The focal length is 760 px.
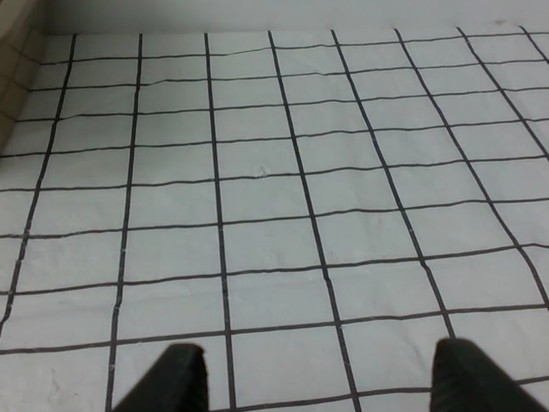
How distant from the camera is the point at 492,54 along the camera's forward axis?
540 millimetres

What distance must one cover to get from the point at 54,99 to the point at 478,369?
0.44m

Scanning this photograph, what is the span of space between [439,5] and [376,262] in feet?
0.94

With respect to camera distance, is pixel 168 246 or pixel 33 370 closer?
pixel 33 370

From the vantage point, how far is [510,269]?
35.3 centimetres

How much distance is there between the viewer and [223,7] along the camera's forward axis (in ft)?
1.86

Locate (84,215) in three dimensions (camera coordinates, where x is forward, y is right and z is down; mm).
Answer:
(394, -98, 5)

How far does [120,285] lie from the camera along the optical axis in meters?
0.35

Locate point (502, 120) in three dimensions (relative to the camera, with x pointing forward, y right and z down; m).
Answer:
(0.464, 0.140, -0.053)

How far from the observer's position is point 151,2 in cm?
56.4

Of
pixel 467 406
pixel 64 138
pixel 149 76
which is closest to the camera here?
pixel 467 406

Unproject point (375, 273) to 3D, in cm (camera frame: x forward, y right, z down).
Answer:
(35.2, 4.7, 3.1)

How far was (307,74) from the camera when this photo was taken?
522 mm

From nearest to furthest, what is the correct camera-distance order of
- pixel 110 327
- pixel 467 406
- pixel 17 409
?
pixel 467 406
pixel 17 409
pixel 110 327

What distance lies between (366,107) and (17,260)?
23.3 centimetres

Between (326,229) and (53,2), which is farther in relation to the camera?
(53,2)

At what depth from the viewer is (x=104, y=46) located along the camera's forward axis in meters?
0.56

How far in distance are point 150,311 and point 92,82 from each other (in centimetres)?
23.4

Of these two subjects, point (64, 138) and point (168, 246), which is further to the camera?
point (64, 138)

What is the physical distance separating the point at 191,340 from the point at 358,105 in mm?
223

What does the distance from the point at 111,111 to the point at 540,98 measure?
27.4 centimetres

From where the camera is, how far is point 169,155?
441 mm

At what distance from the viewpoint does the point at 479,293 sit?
339 millimetres
